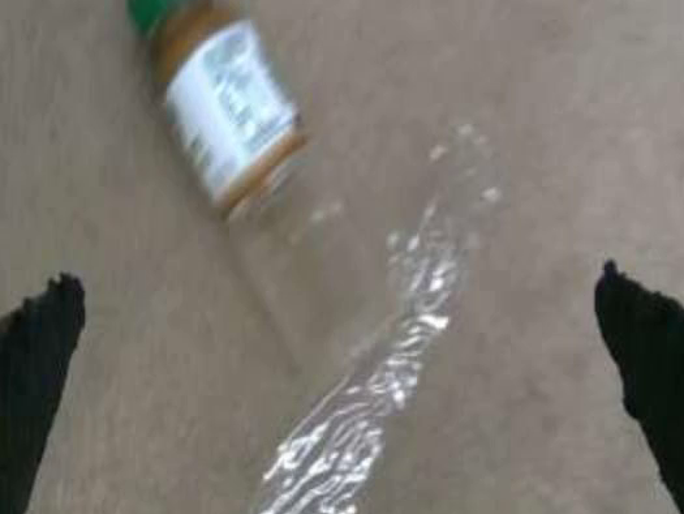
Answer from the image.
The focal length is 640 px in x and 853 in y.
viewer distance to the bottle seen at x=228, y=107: 26.9 cm.
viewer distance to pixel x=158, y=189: 29.7 cm.
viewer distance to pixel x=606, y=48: 37.7 cm.
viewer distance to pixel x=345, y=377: 31.4 cm.
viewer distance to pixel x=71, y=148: 28.8 cm.
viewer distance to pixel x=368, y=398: 31.7 cm.
